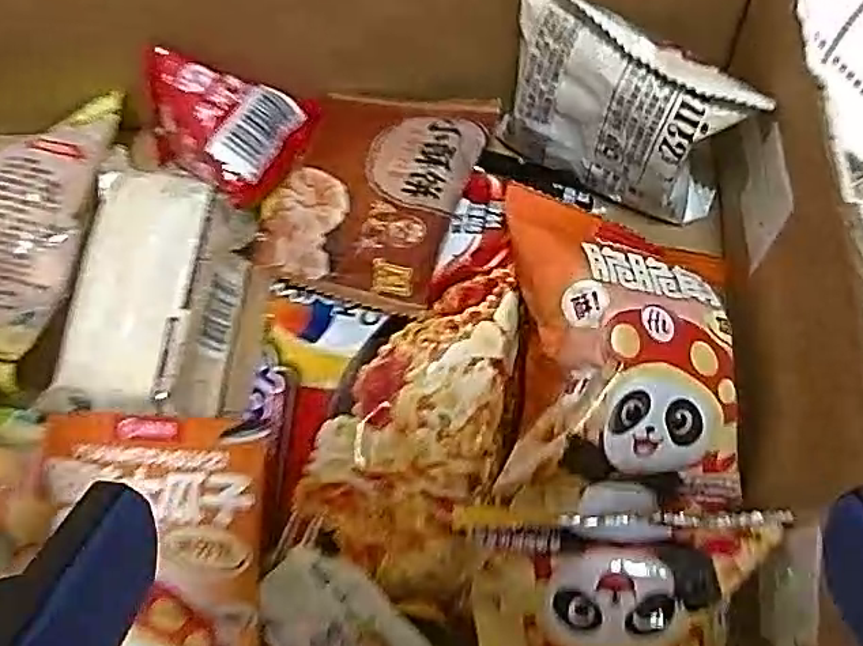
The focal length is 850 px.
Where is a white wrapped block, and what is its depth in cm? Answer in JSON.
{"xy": [139, 295], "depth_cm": 26.6}
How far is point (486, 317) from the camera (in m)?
0.242
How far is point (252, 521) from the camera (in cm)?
21.7
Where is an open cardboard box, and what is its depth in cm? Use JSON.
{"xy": [820, 362], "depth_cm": 19.3}
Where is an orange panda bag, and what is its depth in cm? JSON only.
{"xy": [629, 377], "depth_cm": 21.4}
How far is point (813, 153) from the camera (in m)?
0.201
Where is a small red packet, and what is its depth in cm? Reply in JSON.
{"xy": [219, 127], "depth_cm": 27.7}
